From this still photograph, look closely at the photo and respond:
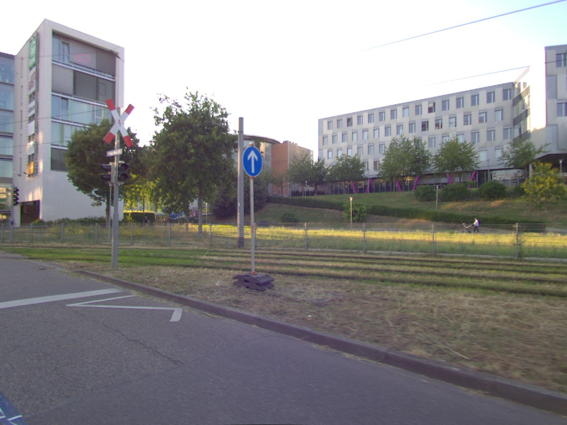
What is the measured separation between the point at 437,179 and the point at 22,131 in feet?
249

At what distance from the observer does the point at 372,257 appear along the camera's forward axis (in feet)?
42.3

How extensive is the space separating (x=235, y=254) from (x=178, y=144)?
996 centimetres

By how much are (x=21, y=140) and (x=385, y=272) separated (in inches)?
2139

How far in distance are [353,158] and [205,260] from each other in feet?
211

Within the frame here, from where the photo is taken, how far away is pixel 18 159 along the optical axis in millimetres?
47091

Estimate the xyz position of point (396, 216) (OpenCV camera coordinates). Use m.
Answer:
(16.41, 0.53, 52.67)

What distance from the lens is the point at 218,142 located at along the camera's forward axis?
23.8m

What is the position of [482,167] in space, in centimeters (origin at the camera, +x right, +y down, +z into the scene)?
(3965, -871, 7246)

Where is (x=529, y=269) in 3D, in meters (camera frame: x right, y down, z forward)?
(6.38, 1.44, 9.52)

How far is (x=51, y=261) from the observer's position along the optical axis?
12.5 meters

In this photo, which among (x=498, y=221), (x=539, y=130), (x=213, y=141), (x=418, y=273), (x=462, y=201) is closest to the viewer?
(x=418, y=273)

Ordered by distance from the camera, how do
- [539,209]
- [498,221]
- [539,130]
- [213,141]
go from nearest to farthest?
[213,141], [498,221], [539,209], [539,130]

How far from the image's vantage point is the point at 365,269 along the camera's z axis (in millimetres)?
9751

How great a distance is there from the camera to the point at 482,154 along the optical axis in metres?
72.9

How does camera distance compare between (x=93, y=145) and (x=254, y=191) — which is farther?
(x=254, y=191)

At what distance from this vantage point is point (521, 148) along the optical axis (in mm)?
56486

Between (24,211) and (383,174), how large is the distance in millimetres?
64573

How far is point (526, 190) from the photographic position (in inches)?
1933

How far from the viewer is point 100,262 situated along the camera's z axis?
1167cm

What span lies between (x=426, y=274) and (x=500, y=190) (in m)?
49.8

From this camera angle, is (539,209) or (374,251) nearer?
(374,251)

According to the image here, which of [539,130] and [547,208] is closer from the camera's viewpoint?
[547,208]
